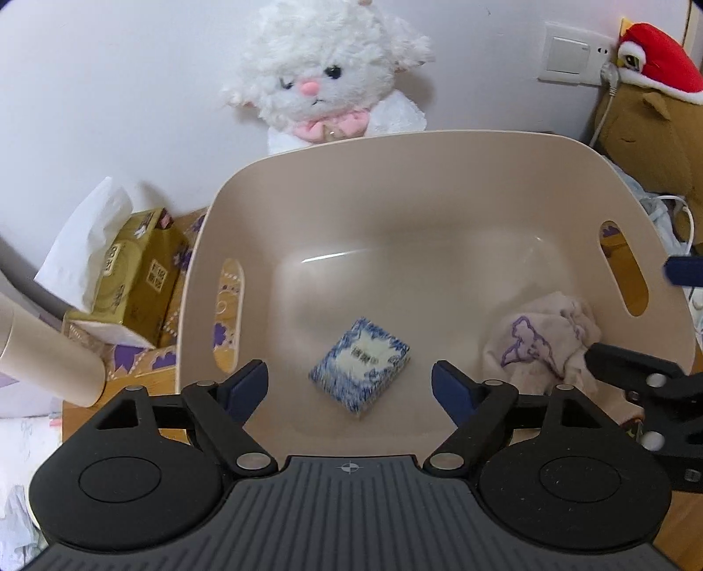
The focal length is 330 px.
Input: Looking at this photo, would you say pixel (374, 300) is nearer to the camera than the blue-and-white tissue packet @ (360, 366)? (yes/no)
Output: No
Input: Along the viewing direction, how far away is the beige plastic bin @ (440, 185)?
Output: 24.8 centimeters
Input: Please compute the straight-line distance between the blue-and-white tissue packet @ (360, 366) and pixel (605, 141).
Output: 47.4 centimeters
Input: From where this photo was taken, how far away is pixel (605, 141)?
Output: 33.9 centimeters
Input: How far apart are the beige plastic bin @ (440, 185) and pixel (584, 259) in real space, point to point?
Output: 14.6 centimeters
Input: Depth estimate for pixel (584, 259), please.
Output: 23.5 centimeters
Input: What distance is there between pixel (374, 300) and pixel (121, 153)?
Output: 31.9 centimeters
